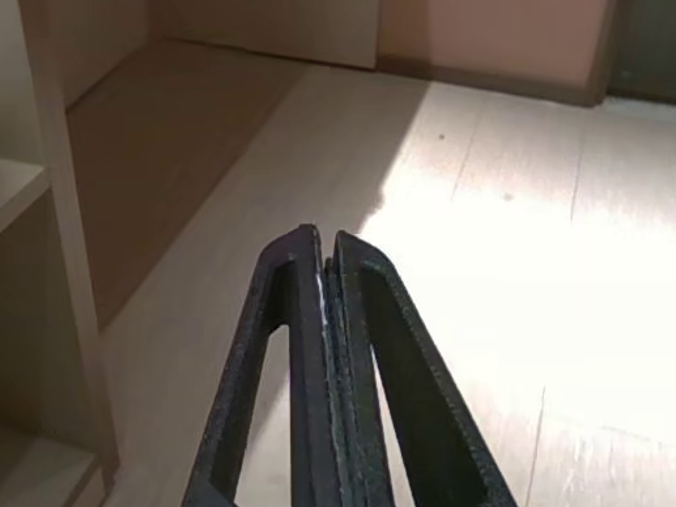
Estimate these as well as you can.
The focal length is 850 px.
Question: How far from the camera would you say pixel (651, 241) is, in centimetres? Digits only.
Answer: 133.5

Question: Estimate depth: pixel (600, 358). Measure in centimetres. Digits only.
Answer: 111.9

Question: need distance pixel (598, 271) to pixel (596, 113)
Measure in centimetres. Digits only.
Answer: 49.6

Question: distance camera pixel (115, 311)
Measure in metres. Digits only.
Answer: 1.130

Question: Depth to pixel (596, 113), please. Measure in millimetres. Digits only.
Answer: 1657

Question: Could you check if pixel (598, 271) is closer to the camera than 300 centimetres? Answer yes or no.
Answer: Yes.

